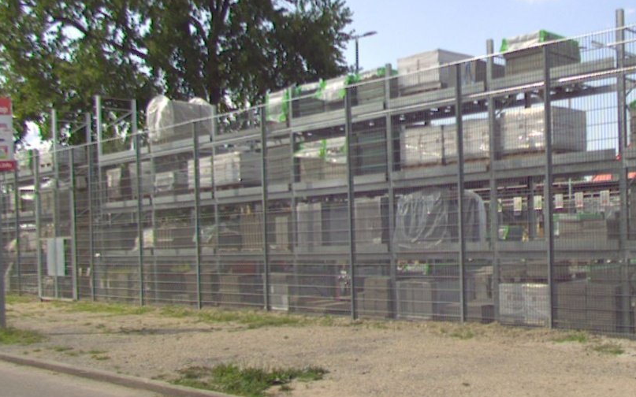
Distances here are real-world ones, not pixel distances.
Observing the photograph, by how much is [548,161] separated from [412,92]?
3.38m

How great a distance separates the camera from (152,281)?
1927 cm

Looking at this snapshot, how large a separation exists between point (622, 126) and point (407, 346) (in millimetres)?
4043

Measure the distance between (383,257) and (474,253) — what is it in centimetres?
189

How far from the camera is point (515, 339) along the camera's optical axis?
401 inches

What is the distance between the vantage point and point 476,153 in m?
12.7

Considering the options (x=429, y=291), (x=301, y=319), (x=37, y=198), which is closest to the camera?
(x=429, y=291)

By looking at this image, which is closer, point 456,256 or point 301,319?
point 456,256

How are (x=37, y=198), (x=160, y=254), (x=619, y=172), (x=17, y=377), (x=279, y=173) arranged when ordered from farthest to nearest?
(x=37, y=198)
(x=160, y=254)
(x=279, y=173)
(x=619, y=172)
(x=17, y=377)

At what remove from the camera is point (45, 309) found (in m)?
21.7

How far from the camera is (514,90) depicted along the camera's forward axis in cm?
1195

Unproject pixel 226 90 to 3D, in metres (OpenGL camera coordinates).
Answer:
(-3.83, 4.55, -35.41)

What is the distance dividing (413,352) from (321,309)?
5.51 metres

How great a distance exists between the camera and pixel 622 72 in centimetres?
1011

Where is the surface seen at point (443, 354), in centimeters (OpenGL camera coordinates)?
(150, -182, -923)

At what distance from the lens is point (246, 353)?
10.7 m

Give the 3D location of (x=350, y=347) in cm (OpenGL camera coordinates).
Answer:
(44, -194, -1048)

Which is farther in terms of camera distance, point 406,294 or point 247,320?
point 247,320

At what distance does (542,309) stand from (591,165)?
87.5 inches

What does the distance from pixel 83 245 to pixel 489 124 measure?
53.8ft

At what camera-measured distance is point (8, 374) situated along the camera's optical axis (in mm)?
10471

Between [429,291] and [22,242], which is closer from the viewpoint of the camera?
[429,291]

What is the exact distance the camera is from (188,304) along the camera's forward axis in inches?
711
